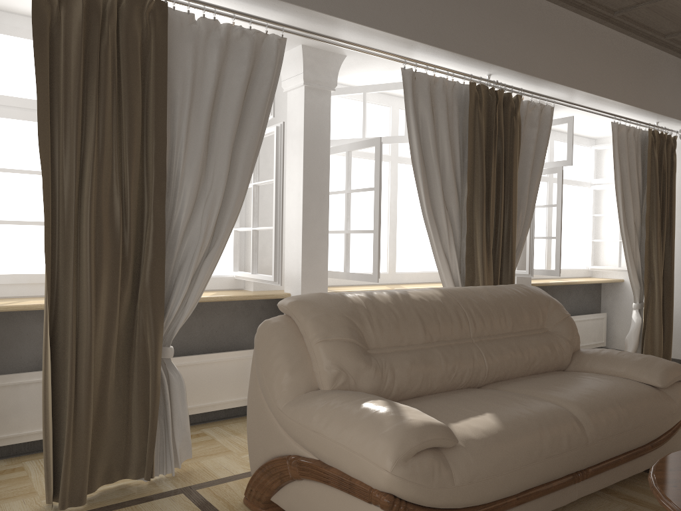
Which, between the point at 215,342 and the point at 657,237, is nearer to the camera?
the point at 215,342

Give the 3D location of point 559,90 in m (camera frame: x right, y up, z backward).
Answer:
(1.65, 1.24, -4.45)

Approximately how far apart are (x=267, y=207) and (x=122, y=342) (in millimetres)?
1513

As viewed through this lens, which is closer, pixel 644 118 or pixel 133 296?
pixel 133 296

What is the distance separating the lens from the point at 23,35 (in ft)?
10.2

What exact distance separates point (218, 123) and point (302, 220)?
90 centimetres

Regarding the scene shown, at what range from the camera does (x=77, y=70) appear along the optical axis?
242 cm

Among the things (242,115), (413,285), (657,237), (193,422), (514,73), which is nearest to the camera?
(242,115)

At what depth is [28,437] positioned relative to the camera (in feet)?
9.79

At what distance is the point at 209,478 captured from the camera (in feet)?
9.14

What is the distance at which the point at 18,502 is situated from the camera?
8.21 feet

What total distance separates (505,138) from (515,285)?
1.22 meters

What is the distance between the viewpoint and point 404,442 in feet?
5.99

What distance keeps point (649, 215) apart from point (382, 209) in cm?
252

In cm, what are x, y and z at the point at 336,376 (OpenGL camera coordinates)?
(-2, -48, -233)

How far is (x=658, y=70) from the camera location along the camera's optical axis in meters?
5.12

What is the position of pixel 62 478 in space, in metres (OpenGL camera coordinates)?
(-1.13, -0.91, -2.41)

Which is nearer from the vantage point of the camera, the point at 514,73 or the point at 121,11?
the point at 121,11

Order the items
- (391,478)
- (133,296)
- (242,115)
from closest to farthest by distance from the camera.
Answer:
(391,478), (133,296), (242,115)

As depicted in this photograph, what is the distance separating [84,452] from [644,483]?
8.40ft

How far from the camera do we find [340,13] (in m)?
3.09

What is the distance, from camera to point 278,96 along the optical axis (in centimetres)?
392

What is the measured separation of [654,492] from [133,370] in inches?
83.9
